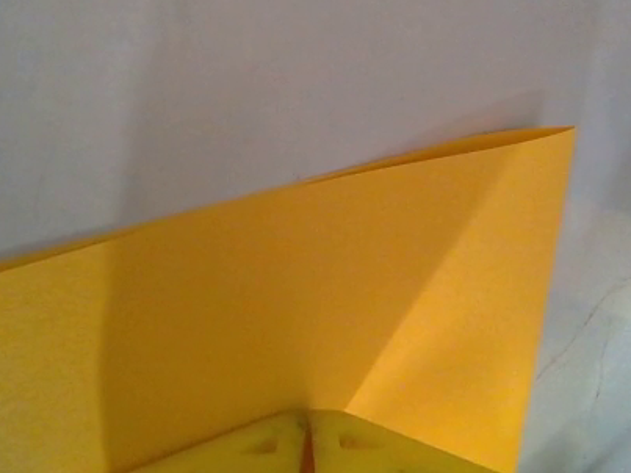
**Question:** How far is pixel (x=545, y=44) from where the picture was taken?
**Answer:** Its depth is about 10.8 cm.

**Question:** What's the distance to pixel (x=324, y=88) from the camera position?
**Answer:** Its depth is about 7.8 cm.

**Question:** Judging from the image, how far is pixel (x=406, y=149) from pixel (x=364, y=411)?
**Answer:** 4.4 cm

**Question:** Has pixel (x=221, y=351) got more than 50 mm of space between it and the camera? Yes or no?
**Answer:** yes

